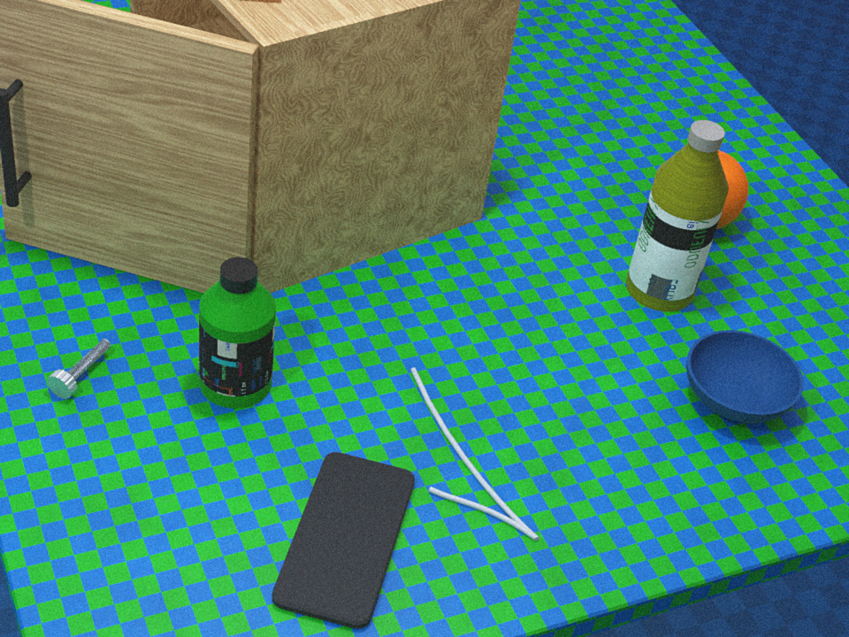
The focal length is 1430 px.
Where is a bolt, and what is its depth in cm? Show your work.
Pixel: (67, 379)
Edges: (53, 392), (106, 340)
Size in the image = √((106 - 53)² + (392 - 340)²) = 74 px
Actual size ≈ 6.6 cm
Depth = focal length · actual size / size in the image = 1430 · 6.6 / 74 = 127.5 cm
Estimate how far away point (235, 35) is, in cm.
136.7
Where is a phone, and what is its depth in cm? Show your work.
Pixel: (344, 541)
Edges: (298, 524), (391, 554)
Size in the image = √((391 - 298)² + (554 - 524)²) = 98 px
Actual size ≈ 7.6 cm
Depth = focal length · actual size / size in the image = 1430 · 7.6 / 98 = 110.9 cm
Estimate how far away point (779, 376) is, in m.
1.289
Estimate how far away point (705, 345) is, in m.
1.293
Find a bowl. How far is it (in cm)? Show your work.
Pixel: (744, 376)
Edges: (687, 358), (800, 395)
Size in the image = √((800 - 687)² + (395 - 358)²) = 119 px
Actual size ≈ 10.3 cm
Depth = focal length · actual size / size in the image = 1430 · 10.3 / 119 = 123.8 cm
